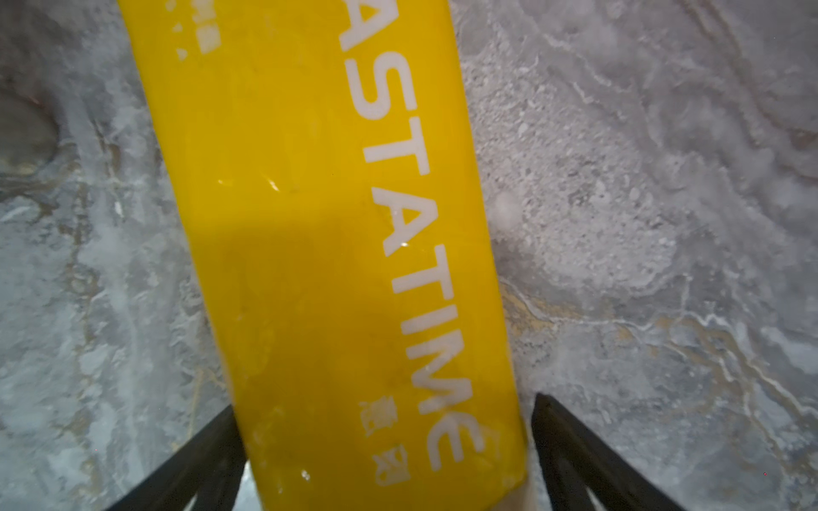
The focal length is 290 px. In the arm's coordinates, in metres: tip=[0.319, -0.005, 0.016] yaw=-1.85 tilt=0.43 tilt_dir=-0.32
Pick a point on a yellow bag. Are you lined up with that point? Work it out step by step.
Yellow bag: pixel (308, 100)
Where the gripper would land: (385, 413)
Gap right in the image ≈ -0.019 m
Gap up in the image ≈ 0.086 m
Image right, in the arm's axes = (cos(yaw), sin(yaw)) = (cos(-1.85), sin(-1.85)) = (-0.276, -0.961)
Image up, in the arm's axes = (-sin(yaw), cos(yaw)) = (0.961, -0.276)
Move = gap right · image right + gap up · image up = -0.019 · (-0.276, -0.961) + 0.086 · (0.961, -0.276) = (0.088, -0.005) m
Target = tip + move = (0.319, -0.005) + (0.088, -0.005) = (0.407, -0.010) m
Distance to move = √(0.088² + (-0.005)²) = 0.088 m
Lined up (within 0.02 m)? 0.088 ≥ 0.02, so no
